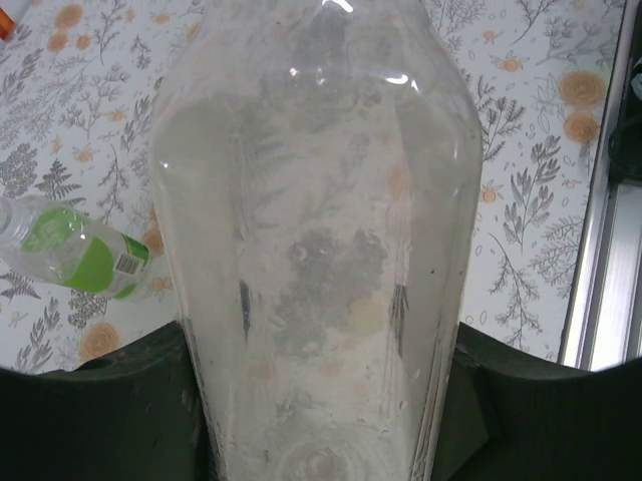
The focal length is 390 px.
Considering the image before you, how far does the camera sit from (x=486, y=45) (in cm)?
38.8

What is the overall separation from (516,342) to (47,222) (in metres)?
0.355

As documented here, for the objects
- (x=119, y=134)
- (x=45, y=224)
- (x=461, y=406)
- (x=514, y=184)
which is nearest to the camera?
(x=461, y=406)

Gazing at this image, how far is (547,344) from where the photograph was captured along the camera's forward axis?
302 mm

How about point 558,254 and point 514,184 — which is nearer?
point 558,254

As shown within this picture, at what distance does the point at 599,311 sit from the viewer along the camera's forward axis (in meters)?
0.303

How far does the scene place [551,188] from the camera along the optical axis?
1.103 ft

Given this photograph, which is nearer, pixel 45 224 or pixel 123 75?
pixel 45 224

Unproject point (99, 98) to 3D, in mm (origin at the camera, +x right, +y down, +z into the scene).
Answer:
(-255, -168, 457)

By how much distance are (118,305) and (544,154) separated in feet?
1.368

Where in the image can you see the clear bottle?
(317, 251)

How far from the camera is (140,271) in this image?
1.149 ft

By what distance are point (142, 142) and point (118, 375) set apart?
1.365 feet

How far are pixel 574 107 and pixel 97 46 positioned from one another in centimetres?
53.7

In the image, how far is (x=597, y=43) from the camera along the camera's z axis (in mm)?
368

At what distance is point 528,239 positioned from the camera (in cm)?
32.7

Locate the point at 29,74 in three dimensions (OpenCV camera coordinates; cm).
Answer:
(-36.2, -21.0, 48.9)

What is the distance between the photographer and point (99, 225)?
30.4 cm
